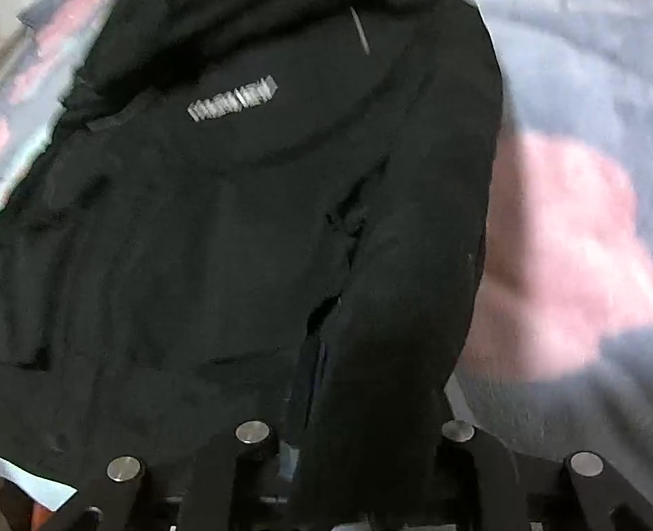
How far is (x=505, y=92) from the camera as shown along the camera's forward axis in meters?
0.21

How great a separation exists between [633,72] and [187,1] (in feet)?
1.18

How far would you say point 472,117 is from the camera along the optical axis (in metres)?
0.18

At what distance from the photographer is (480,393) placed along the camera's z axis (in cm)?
15.0

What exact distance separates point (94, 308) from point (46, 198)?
20.6cm

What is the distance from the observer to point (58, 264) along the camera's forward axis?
0.29 meters

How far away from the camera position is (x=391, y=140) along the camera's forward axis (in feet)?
0.70

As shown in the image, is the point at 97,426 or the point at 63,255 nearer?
the point at 97,426

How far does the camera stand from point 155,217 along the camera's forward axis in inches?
10.75

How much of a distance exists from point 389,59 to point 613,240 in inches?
6.77

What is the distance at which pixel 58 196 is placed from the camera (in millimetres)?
360

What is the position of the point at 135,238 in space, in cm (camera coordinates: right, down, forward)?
(-13.2, -1.7, 27.1)

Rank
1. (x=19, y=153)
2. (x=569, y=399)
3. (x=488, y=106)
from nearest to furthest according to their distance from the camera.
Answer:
(x=569, y=399) → (x=488, y=106) → (x=19, y=153)

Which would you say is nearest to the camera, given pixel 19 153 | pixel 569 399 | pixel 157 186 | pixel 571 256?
pixel 569 399

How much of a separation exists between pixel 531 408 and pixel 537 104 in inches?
6.31

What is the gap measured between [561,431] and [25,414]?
0.33 metres

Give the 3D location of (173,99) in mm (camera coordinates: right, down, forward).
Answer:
(-142, -149, 348)

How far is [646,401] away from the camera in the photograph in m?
0.12

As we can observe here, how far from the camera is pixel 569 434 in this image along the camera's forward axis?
0.413 ft

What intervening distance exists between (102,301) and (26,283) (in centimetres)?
11.1

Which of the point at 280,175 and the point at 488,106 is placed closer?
the point at 488,106

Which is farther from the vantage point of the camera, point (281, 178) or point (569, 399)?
point (281, 178)

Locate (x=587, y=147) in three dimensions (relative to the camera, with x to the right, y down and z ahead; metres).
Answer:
(0.129, -0.057, 0.176)
